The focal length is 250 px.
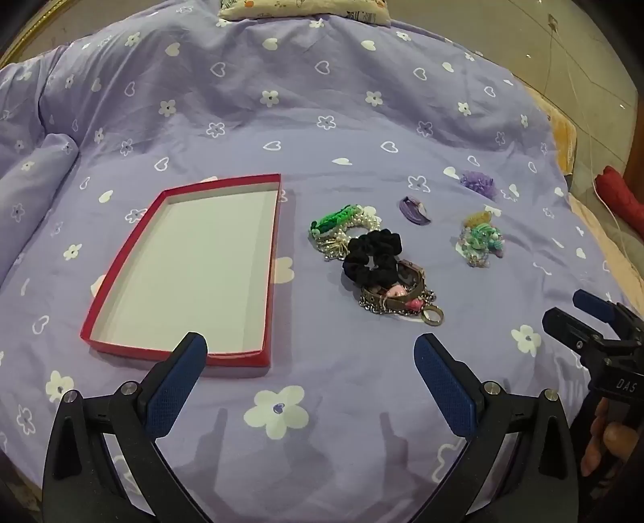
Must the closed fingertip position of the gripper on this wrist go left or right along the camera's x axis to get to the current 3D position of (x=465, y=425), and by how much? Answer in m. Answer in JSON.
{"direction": "right", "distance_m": 0.051}

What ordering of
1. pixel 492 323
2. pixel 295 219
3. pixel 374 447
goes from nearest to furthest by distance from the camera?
pixel 374 447
pixel 492 323
pixel 295 219

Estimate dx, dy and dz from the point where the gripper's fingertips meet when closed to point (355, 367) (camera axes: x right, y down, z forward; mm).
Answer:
(35, 45, 48)

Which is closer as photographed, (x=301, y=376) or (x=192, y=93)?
(x=301, y=376)

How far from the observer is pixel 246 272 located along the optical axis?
26.1 centimetres

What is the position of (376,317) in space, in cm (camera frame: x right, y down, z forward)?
(6.1, 4.9, 21.9)

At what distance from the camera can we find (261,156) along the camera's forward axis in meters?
0.429

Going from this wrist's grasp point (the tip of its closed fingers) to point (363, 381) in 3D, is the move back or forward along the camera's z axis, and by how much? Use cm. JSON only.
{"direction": "forward", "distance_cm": 3.6}

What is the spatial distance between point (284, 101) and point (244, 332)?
0.502m

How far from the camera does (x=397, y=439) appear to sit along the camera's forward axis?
0.130 metres

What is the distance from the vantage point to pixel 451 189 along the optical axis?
0.385m

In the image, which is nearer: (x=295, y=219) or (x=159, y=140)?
(x=295, y=219)

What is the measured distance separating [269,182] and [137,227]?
0.703 feet

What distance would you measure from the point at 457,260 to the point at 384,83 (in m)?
0.466

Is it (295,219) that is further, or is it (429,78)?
(429,78)

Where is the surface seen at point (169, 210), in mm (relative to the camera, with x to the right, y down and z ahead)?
(-237, -91, 361)

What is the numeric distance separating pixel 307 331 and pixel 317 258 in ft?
0.302

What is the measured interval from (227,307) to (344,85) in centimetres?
55.0

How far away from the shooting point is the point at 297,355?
19.2 centimetres

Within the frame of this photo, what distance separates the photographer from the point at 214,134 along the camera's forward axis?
45.6 centimetres

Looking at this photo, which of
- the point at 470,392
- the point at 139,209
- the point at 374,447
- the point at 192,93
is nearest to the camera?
the point at 470,392

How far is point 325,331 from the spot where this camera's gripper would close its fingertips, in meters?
0.083

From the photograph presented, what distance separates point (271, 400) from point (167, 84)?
0.631m

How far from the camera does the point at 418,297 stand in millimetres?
220

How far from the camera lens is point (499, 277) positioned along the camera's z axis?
24.8 centimetres

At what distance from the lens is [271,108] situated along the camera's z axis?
471 millimetres

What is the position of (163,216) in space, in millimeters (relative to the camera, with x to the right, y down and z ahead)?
(-241, -78, 349)
